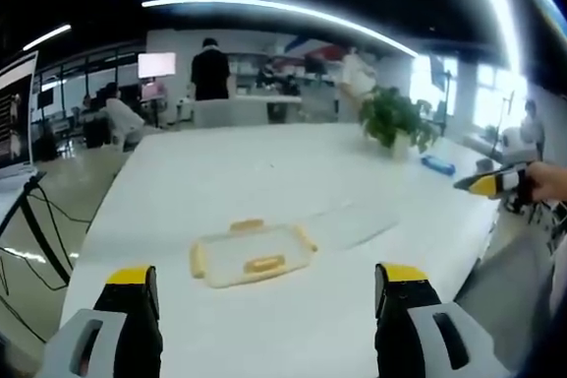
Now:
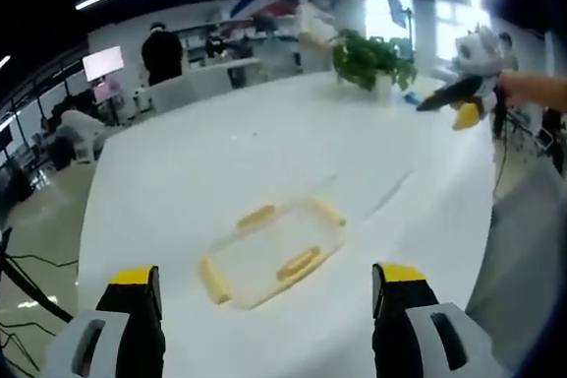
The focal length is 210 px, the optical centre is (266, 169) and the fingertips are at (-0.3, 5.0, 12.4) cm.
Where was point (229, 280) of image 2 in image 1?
[208, 264]
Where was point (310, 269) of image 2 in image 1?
[275, 273]
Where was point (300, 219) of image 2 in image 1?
[281, 237]
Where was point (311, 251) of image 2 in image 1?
[277, 258]
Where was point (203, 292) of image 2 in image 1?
[187, 267]
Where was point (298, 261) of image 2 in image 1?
[264, 262]
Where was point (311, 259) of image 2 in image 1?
[277, 265]
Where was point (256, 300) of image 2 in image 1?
[225, 283]
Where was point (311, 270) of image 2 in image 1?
[274, 274]
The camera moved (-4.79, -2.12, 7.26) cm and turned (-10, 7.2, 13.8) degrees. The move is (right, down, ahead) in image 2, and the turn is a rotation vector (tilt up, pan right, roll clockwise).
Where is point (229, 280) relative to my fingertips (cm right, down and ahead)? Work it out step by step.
In image 1: (208, 264)
Lens distortion: large, but it mostly cancels out here
With the camera's turn undone = (208, 264) rotated by (10, -7.2, -13.8) degrees = (203, 239)
Shift in y = 239 - 280 = -41 px
Pixels from centre = 239 - 169 = 70 px
Depth = (focal length * move down - pixels from centre * move ahead) / shift = (210 * (-2.12) - 70 * 7.26) / (-41) = (-445.2 - 508.2) / (-41) = -953.4 / (-41) = 23.3 cm
Right of the camera: about -4.6 cm
Down from the camera: about 14.0 cm
Offset = (right, down, depth) - fingertips = (-4.6, 14.0, 23.3) - (-0.3, 5.0, 12.4) = (-4.3, 9.0, 10.9) cm
Between the fingers? no
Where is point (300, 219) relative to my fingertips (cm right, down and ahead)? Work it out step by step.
In image 1: (281, 237)
Lens distortion: small
With the camera's turn undone = (281, 237) rotated by (10, -7.2, -13.8) degrees = (266, 196)
Shift in x = 266 - 300 = -34 px
Pixels from centre = 266 - 266 = 0 px
Depth = (focal length * move right - pixels from centre * move ahead) / shift = (210 * (-4.79) - 0 * 7.26) / (-34) = (-1005.9 - 0) / (-34) = -1005.9 / (-34) = 29.6 cm
Right of the camera: about 4.9 cm
Down from the camera: about 7.2 cm
Offset = (right, down, depth) - fingertips = (4.9, 7.2, 29.6) - (-0.3, 5.0, 12.4) = (5.2, 2.2, 17.2) cm
Between the fingers? no
